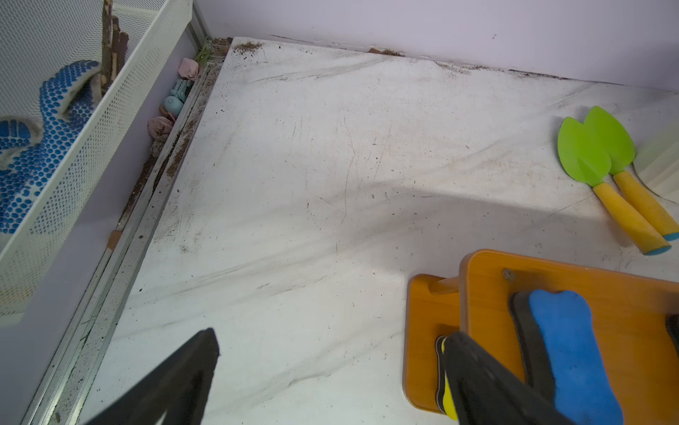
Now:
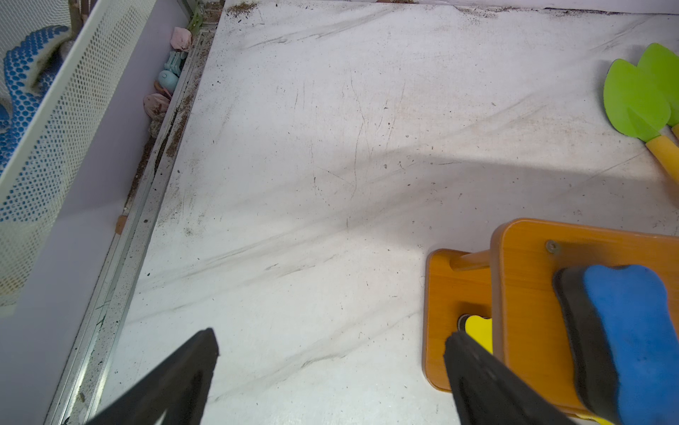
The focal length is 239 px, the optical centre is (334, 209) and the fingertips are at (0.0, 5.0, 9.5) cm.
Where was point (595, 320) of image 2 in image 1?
[538, 335]
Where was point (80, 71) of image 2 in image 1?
[112, 105]
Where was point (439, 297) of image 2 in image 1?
[418, 319]
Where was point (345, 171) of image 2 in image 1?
[336, 199]
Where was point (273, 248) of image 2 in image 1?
[266, 268]
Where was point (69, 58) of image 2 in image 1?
[107, 94]
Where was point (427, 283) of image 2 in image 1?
[408, 305]
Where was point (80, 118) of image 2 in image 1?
[103, 143]
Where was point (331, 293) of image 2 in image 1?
[319, 313]
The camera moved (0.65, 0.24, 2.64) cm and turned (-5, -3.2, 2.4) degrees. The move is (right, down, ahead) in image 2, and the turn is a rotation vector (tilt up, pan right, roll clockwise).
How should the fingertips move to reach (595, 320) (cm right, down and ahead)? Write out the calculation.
Match in image 1: (538, 335)
Lens distortion: small
Without the rotation = (538, 335) rotated by (5, 3.2, -2.4) degrees = (558, 306)
Shift in x = 558 - 595 = -37 px
Pixels from centre = 558 - 334 = 224 px
Depth = (focal length · move right - pixels from centre · move ahead) / shift = (239 · 0.65 - 224 · 2.64) / (-37) = (155.35 - 591.36) / (-37) = -436.01 / (-37) = 11.8 cm
Right of the camera ≈ 13.0 cm
Down from the camera ≈ 5.2 cm
From the fingertips = (right, down, depth) - fingertips = (13.0, 5.2, 11.8) - (0.0, 5.0, 9.5) = (13.0, 0.2, 2.3) cm
Would the fingertips close on that exact spot? no
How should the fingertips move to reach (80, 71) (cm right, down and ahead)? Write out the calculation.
Match in image 1: (112, 105)
Lens distortion: small
Without the rotation = (112, 105) rotated by (5, 3.2, -2.4) degrees = (123, 94)
Shift in x = 123 - 80 = 43 px
Pixels from centre = 123 - 334 = -211 px
Depth = (focal length · move right - pixels from centre · move ahead) / shift = (239 · 0.65 - (-211) · 2.64) / 43 = (155.35 - (-557.04)) / 43 = 712.39 / 43 = 16.6 cm
Right of the camera ≈ -17.8 cm
Down from the camera ≈ -9.0 cm
From the fingertips = (right, down, depth) - fingertips = (-17.8, -9.0, 16.6) - (0.0, 5.0, 9.5) = (-17.8, -14.0, 7.1) cm
Would the fingertips close on that exact spot? no
